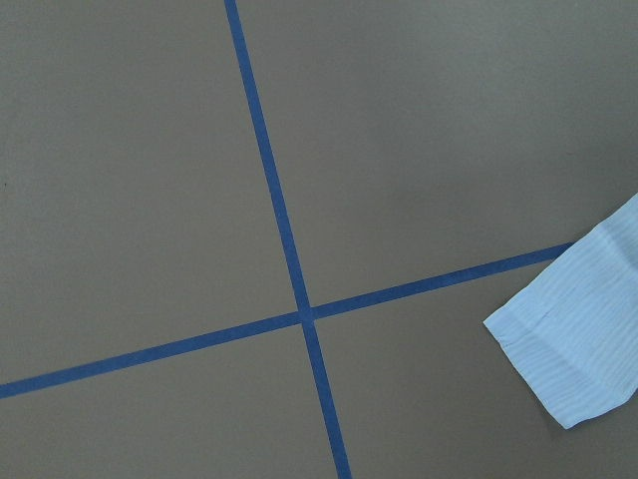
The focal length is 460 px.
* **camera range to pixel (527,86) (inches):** 16.4
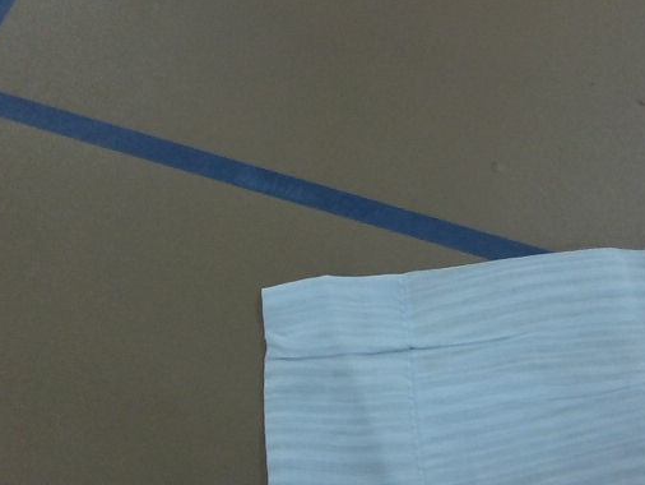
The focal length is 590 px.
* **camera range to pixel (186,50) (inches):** 9.3
